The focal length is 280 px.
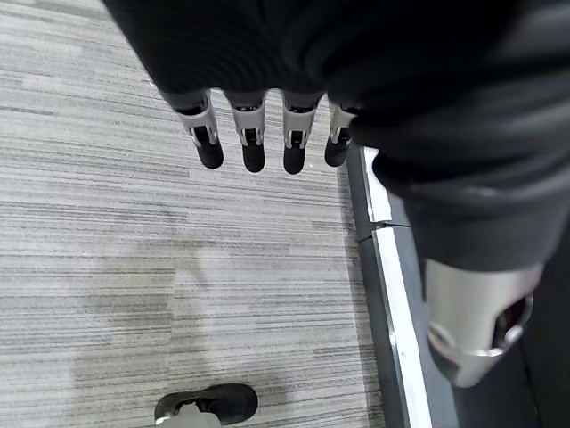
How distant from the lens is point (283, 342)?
632 mm

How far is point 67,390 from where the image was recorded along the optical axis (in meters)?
0.49

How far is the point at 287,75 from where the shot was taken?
0.08m

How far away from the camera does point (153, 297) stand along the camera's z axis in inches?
22.70

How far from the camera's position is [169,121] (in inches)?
27.72

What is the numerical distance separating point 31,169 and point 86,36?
388 mm

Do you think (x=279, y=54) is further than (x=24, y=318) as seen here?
No

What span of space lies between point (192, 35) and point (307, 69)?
2.7 cm

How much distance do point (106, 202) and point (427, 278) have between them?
2.260 feet

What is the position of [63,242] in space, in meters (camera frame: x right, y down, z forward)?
(-0.451, 0.024, 0.554)

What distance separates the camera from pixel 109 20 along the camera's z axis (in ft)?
2.41

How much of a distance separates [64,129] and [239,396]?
681 millimetres

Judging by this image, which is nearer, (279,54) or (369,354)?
(279,54)

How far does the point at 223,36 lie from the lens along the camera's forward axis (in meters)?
0.06

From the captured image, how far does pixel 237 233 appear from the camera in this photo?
0.67 meters

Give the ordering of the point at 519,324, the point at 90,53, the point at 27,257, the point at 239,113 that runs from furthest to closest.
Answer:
the point at 90,53 → the point at 27,257 → the point at 239,113 → the point at 519,324

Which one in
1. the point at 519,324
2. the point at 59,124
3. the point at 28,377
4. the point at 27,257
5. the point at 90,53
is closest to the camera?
the point at 519,324

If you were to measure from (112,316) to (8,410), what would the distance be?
0.20 metres

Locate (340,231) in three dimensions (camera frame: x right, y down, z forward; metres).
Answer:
(0.137, 0.004, 0.770)

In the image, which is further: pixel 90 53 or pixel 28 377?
pixel 90 53

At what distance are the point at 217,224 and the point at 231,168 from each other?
0.16m

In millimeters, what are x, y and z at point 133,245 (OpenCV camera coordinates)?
(-335, 33, 593)

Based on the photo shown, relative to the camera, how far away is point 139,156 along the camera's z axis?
25.73 inches
